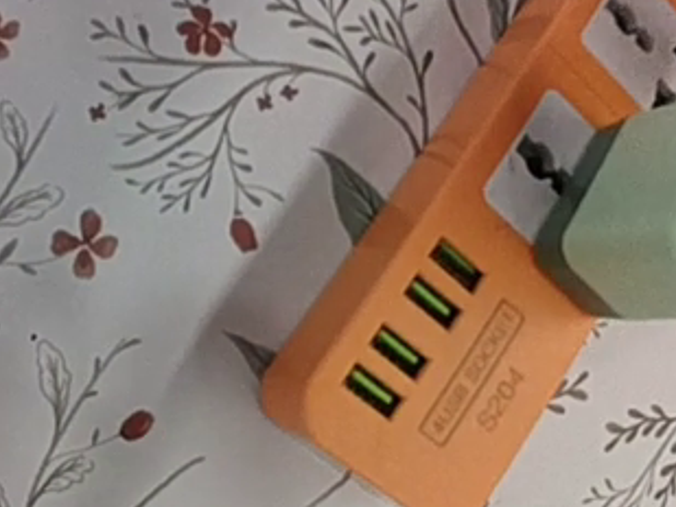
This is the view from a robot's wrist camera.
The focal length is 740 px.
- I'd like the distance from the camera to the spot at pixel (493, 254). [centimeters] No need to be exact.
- 15 cm
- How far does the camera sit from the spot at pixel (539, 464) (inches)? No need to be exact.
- 7 in
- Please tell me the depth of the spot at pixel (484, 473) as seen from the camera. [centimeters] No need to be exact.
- 15 cm
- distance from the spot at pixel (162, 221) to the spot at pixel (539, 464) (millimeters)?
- 116 mm
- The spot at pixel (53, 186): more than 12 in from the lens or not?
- no
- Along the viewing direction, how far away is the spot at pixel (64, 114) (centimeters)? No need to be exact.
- 16 cm
